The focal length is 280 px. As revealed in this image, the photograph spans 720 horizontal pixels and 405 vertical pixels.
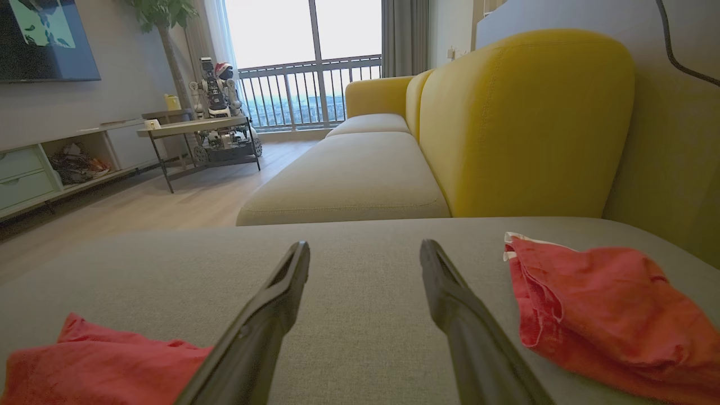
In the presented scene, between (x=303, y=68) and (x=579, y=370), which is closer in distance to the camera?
(x=579, y=370)

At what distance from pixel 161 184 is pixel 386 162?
7.308 feet

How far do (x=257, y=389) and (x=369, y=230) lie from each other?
401 mm

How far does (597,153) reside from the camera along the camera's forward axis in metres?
0.53

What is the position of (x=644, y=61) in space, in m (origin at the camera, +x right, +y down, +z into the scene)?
(0.514, -0.296, 0.471)

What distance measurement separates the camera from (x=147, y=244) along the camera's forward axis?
1.604 ft

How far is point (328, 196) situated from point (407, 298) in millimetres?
472

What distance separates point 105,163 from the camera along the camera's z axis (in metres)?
2.17

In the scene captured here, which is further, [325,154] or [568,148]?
[325,154]

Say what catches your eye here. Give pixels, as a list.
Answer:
- balcony window (304, 62)

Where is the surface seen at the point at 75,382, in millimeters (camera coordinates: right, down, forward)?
(-212, 118, 195)

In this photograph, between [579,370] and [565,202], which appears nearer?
[579,370]

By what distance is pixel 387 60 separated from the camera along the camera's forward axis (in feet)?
11.20

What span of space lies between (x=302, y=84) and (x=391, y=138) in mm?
3005

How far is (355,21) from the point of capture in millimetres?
3443

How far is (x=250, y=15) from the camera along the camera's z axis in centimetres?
356.0

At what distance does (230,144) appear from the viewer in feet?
9.67

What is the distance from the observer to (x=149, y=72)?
2801 mm
